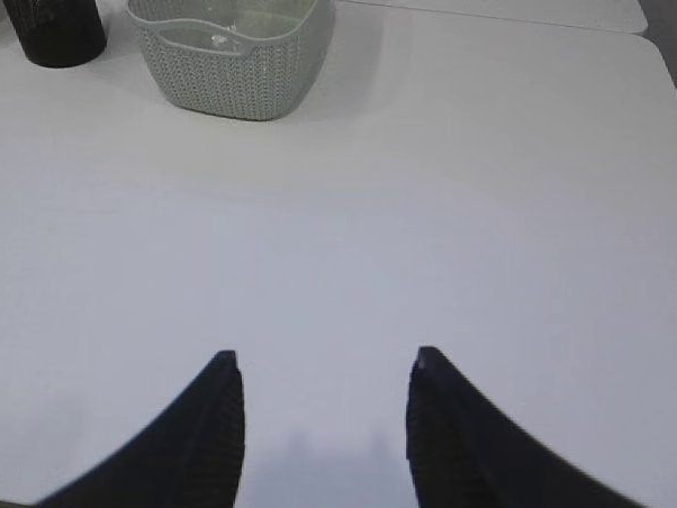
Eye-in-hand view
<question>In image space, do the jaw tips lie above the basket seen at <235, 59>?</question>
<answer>no</answer>
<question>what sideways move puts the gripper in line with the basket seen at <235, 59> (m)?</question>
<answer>0.064 meters to the left</answer>
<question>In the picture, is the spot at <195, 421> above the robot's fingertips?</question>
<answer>no</answer>
